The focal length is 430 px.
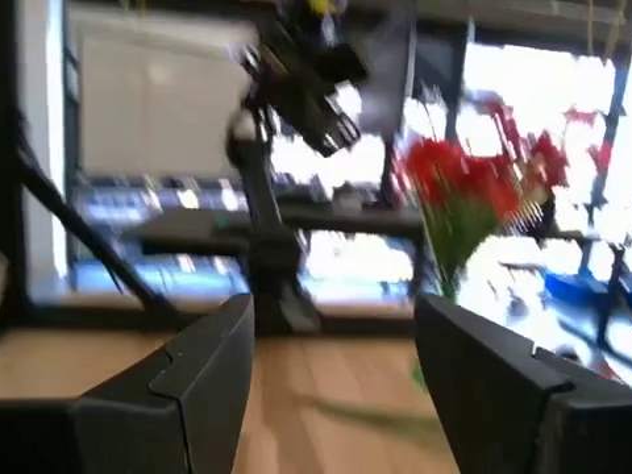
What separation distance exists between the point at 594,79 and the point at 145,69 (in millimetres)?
3453

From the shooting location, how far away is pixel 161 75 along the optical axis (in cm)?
261.0

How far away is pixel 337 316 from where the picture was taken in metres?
0.698

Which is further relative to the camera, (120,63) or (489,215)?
(120,63)

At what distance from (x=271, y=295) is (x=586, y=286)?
360.8cm

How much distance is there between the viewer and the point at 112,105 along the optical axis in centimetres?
258.8

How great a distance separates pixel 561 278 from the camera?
3634 mm

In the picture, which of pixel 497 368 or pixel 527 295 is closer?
pixel 497 368

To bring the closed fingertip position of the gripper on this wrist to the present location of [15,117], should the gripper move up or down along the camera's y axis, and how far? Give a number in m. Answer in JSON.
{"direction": "up", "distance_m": 0.171}

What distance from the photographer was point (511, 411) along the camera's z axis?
0.219 ft

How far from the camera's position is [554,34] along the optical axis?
11.115 feet

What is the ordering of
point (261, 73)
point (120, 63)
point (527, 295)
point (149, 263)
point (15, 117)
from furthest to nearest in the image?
point (527, 295), point (120, 63), point (149, 263), point (15, 117), point (261, 73)

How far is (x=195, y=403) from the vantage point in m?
0.062

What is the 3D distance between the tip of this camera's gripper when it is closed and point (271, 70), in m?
0.394

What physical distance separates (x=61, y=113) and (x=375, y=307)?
2796mm

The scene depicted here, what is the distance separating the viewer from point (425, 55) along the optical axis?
329.7 centimetres

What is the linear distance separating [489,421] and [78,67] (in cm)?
304.0

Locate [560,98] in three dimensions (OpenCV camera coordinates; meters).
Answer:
(1.983, -1.131, 3.521)

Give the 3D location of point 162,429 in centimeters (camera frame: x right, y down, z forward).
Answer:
(-1.9, 2.4, 5.1)

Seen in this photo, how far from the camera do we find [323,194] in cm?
108.2

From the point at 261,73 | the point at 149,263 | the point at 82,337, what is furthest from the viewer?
the point at 149,263

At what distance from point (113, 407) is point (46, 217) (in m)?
0.659

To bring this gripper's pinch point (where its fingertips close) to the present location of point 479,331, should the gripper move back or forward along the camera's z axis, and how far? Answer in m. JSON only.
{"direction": "back", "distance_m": 0.028}

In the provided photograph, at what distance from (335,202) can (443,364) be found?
3.415 ft

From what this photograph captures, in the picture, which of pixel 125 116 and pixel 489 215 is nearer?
pixel 489 215

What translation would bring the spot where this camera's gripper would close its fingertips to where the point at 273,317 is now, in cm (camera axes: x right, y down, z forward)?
(-7.1, 10.3, 53.4)

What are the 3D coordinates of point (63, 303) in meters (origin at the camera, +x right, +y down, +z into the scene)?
(-0.385, 0.101, 0.634)
